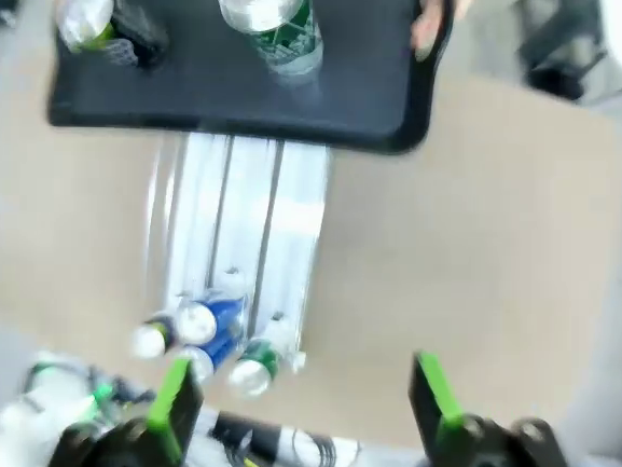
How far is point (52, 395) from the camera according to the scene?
2.284 feet

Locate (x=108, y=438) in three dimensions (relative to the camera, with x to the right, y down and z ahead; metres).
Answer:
(-0.053, 0.053, 0.083)

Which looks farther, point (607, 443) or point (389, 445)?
point (607, 443)

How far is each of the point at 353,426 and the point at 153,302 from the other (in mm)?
379

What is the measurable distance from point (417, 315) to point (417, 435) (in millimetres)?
208

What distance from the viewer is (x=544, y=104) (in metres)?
0.497

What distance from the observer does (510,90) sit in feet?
1.648

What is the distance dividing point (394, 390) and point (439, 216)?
27.2cm

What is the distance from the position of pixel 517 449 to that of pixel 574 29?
1.404 metres

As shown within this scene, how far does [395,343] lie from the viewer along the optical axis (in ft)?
1.816

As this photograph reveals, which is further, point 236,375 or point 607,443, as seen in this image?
point 607,443

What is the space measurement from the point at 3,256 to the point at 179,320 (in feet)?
1.757

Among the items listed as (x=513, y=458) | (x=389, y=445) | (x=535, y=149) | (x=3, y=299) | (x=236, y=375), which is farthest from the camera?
(x=3, y=299)

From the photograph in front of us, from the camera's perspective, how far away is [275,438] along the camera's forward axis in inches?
29.05

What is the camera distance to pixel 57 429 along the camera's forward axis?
2.163 feet

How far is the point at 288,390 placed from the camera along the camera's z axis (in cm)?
58.1

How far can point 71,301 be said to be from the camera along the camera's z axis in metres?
0.625

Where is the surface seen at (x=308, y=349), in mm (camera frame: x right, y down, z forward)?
(-3, 174, 571)

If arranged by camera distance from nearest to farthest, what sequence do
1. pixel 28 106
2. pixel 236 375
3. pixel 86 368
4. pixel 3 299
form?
pixel 236 375, pixel 28 106, pixel 3 299, pixel 86 368

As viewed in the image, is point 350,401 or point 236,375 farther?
point 350,401

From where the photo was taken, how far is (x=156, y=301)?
59.8 centimetres

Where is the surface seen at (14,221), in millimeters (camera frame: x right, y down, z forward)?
(-600, -26, 634)

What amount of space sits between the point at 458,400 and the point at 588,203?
0.370 metres
